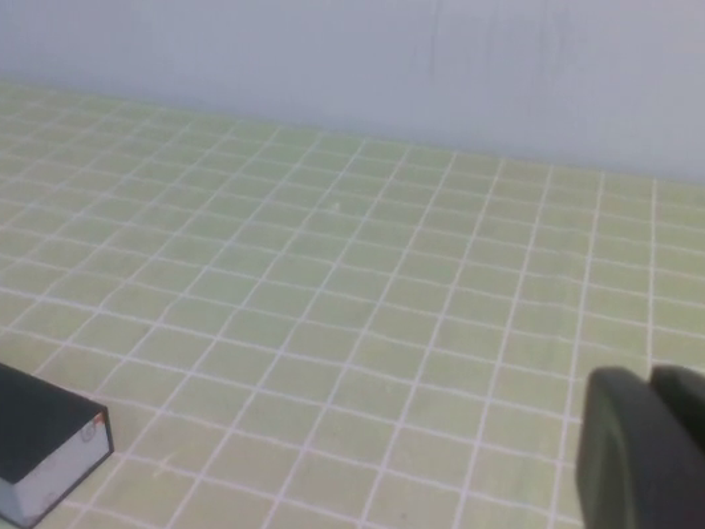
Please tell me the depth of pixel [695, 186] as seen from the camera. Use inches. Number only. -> 30.3
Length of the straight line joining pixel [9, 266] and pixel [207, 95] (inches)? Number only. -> 12.9
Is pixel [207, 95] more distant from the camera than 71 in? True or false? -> false
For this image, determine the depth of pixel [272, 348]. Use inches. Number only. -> 22.2
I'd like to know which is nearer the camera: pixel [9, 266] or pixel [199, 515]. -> pixel [199, 515]
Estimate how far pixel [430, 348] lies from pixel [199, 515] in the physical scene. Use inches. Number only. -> 7.9
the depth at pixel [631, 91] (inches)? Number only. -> 29.3
